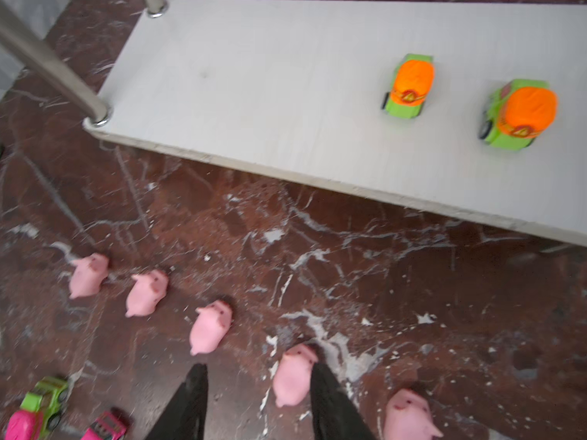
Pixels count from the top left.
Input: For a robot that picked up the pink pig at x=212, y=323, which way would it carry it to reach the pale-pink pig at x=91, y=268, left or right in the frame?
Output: Left
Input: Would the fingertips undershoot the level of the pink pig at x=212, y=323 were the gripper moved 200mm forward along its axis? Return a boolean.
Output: False
